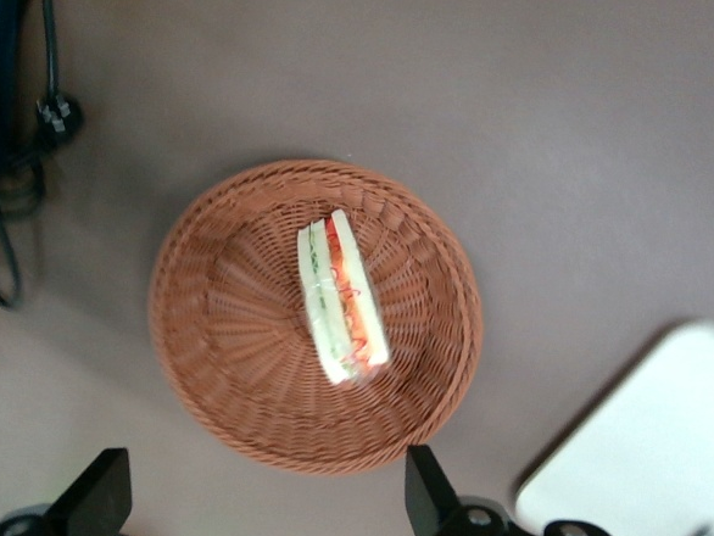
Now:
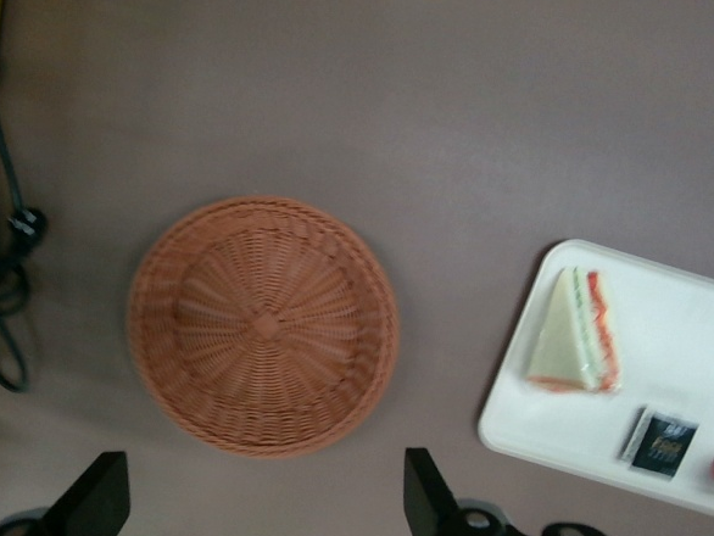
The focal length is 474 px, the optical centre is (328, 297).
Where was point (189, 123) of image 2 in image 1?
[291, 45]
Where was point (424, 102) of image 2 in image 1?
[596, 104]
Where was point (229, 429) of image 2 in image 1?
[238, 422]
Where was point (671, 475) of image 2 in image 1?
out of view
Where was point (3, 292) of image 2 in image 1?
[12, 190]
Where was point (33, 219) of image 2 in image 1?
[66, 113]
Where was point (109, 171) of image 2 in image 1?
[174, 77]
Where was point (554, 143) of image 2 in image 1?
out of view
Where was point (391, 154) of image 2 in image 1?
[531, 157]
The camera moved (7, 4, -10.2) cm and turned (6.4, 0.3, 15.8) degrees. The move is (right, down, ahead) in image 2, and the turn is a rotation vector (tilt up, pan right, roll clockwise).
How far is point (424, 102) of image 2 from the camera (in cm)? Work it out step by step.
Same point in image 1: (596, 104)
Lens distortion: small
With the camera's turn undone = (596, 104) rotated by (-6.4, -0.3, -15.8) degrees = (528, 102)
Shift in x = 528 - 424 = 104 px
Pixels from centre = 528 - 328 = 200 px
Depth = (focal length * move right - pixels from centre * move ahead) / shift = (474 * 7 - 200 * (-10.2)) / 104 = (3318 - (-2040)) / 104 = 5358 / 104 = 51.5 cm
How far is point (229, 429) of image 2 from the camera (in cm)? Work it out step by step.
Same point in image 1: (238, 422)
Lens distortion: small
With the camera's turn undone = (238, 422) rotated by (-6.4, -0.3, -15.8) degrees = (278, 501)
Shift in y = 501 - 429 = 72 px
Pixels from centre = 501 - 297 = 204 px
Depth = (focal length * move down - pixels from centre * move ahead) / shift = (474 * 4 - 204 * (-10.2)) / 72 = (1896 - (-2080.8)) / 72 = 3976.8 / 72 = 55.2 cm
